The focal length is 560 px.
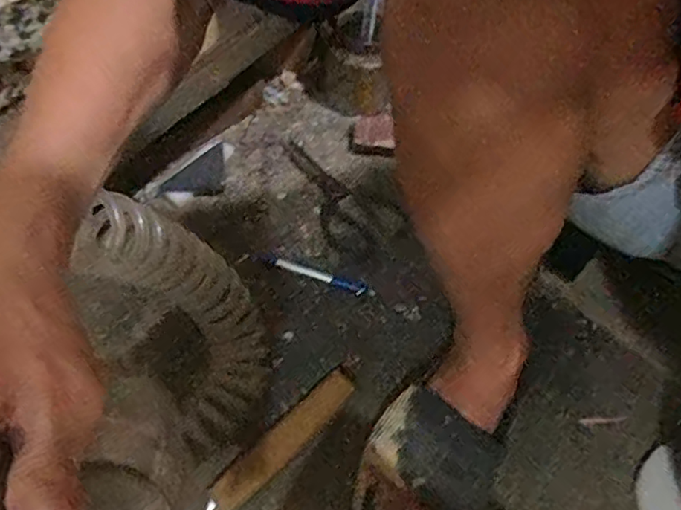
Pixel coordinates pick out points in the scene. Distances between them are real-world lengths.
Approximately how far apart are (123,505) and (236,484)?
0.221m

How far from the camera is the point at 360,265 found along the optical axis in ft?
2.160

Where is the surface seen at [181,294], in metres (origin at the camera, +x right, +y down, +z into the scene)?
(-0.133, 0.033, 0.472)

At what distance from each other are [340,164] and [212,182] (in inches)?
6.78

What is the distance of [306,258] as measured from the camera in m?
0.666

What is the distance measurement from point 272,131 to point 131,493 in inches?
23.20

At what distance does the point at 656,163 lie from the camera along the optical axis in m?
0.314

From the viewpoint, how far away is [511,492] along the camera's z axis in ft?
1.747

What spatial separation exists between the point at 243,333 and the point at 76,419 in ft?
1.042

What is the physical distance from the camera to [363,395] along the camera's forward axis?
0.576 meters

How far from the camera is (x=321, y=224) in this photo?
0.695 meters

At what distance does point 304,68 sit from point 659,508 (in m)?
0.715

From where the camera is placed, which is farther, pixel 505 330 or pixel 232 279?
pixel 232 279

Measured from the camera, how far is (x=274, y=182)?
73.7cm

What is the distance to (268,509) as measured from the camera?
493 mm

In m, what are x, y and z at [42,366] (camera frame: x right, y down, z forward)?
(-0.113, 0.042, 0.214)

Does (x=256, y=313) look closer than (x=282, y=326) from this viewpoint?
Yes

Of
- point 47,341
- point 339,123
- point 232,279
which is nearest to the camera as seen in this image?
point 47,341

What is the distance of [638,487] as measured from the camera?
53.7 centimetres

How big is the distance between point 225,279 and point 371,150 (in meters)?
0.346

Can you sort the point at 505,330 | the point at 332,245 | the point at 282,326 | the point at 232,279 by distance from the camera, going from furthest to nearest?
1. the point at 332,245
2. the point at 282,326
3. the point at 232,279
4. the point at 505,330

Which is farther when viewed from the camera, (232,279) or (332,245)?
(332,245)

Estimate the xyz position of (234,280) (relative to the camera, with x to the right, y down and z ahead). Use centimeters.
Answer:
(-9.7, 2.3, 51.7)
